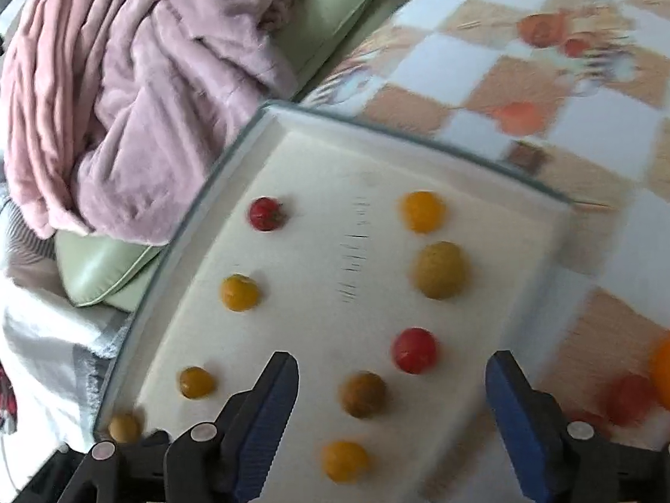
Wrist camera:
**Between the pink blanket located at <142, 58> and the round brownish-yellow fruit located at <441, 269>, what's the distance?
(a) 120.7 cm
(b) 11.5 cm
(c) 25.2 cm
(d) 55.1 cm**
d

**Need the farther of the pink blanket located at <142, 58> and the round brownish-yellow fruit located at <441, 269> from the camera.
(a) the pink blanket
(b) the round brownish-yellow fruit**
a

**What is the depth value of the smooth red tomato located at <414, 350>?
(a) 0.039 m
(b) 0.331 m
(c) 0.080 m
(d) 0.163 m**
d

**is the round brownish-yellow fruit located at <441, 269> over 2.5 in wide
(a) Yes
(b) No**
b

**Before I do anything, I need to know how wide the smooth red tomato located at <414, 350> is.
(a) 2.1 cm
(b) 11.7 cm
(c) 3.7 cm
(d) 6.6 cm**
a

